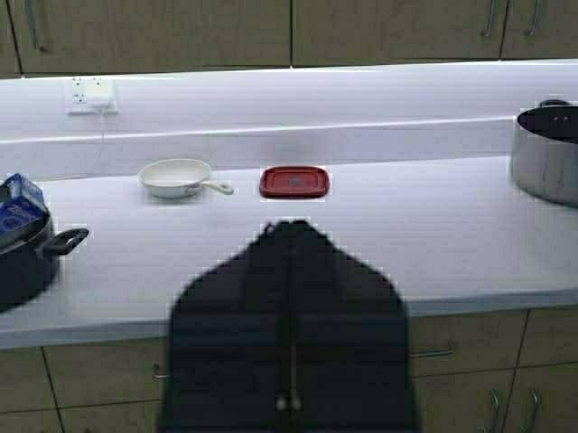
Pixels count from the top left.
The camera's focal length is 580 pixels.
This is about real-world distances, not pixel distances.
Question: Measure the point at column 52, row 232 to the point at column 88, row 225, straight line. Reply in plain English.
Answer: Best guess: 19.9 cm.

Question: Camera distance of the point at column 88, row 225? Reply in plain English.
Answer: Maybe 106.6 cm.

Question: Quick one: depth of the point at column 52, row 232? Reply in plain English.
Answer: Around 86.8 cm.

